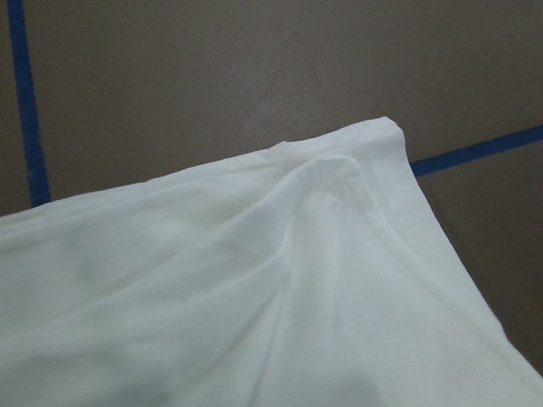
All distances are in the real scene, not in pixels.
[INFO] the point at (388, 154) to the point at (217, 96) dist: 11.3 cm
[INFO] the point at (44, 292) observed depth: 18.5 cm
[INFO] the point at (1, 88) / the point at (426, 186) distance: 26.7 cm
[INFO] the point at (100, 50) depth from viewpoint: 26.2 cm
